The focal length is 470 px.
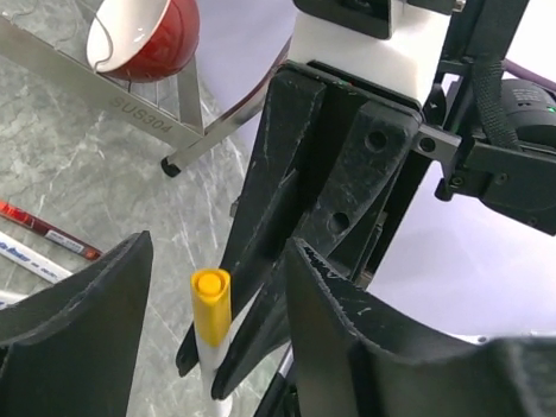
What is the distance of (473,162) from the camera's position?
235 millimetres

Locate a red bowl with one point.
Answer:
[145, 19]

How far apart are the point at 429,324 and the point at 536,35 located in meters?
0.416

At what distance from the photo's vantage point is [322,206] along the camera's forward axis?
0.581 feet

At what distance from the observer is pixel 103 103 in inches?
14.78

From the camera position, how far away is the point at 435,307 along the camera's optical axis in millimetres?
706

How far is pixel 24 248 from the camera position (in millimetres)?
302

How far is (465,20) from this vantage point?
22.0cm

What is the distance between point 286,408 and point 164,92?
0.357 meters

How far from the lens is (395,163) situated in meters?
0.167

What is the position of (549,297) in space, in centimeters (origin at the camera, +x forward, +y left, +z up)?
(64.6, -35.6, -11.7)

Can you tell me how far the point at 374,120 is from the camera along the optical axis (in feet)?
0.544

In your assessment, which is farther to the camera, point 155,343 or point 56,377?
point 155,343

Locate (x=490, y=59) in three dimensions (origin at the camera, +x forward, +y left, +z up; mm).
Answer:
(233, -103, 73)

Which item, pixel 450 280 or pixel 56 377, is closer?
pixel 56 377

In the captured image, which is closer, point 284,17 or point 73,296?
point 73,296

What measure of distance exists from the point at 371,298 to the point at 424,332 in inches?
0.74

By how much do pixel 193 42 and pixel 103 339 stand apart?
362 mm
